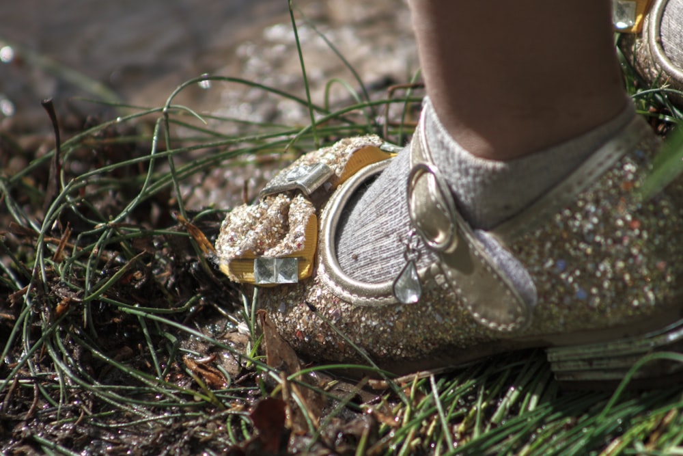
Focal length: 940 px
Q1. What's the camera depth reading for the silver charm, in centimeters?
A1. 26.3

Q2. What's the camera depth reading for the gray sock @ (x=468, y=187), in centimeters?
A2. 25.0

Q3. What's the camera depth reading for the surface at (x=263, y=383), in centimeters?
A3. 28.6

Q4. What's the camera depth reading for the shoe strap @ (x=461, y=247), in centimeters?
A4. 25.2

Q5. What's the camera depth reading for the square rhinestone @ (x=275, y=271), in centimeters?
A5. 29.2

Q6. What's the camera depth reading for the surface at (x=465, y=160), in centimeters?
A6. 24.8

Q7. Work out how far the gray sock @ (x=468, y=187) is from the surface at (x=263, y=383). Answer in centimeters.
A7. 8.9

